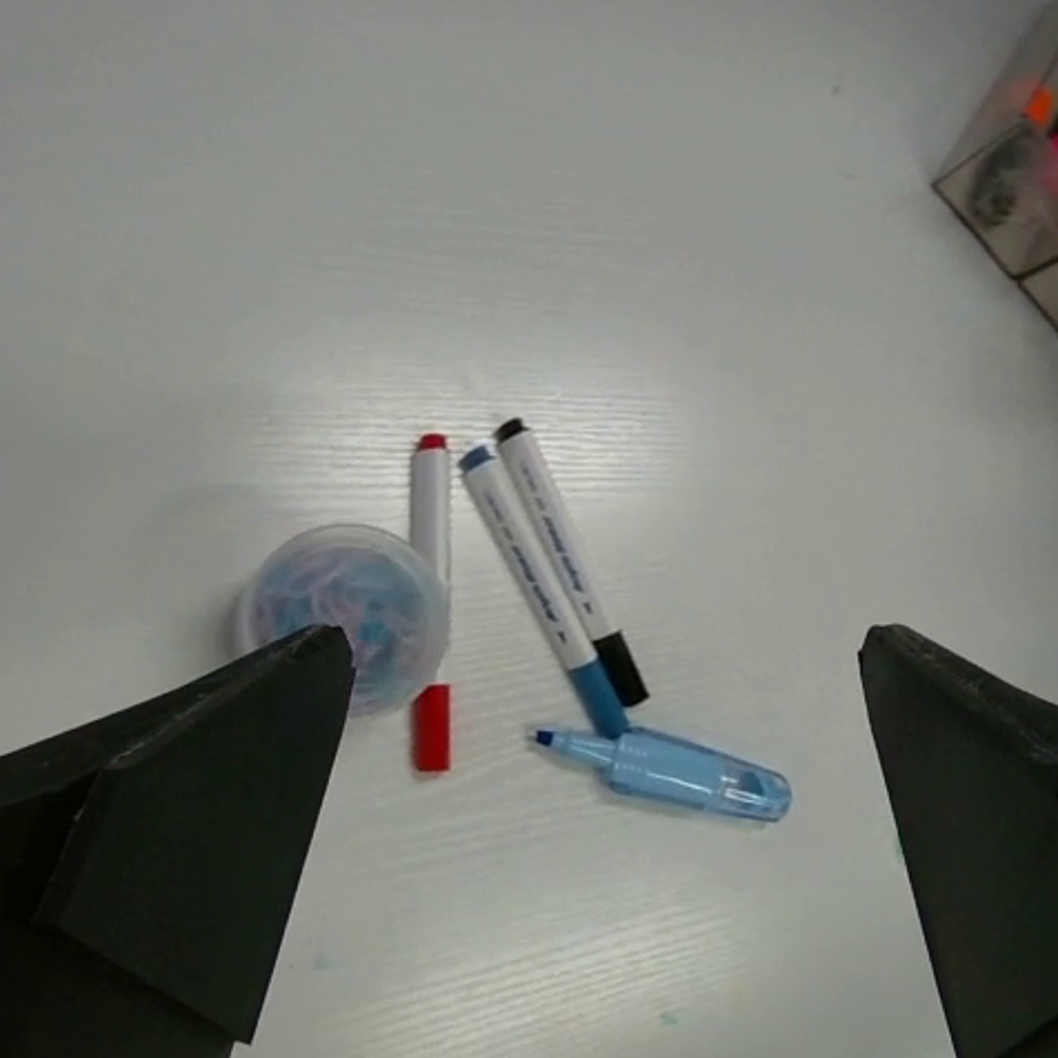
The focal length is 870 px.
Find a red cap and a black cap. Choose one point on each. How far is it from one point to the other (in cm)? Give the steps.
Red cap: pixel (432, 710), depth ≈ 30.8 cm
Black cap: pixel (614, 654), depth ≈ 34.6 cm
Gap across the image ≈ 6.5 cm
Depth gap = 34.6 - 30.8 = 3.8 cm
Distance = sqrt(gap across the image^2 + depth gap^2) = sqrt(6.5^2 + 3.8^2) = 7.5 cm
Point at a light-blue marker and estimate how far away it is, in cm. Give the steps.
Position in the image: (494, 498)
Edge pixels: (471, 450), (615, 736)
Apparent size = sqrt((615 - 471)^2 + (736 - 450)^2) = 320 px
True size ≈ 12.4 cm
Depth = focal length * true size / apparent size = 870 * 12.4 / 320 = 33.7 cm
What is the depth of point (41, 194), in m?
0.282
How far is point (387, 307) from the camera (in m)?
0.332
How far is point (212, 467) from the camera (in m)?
0.292
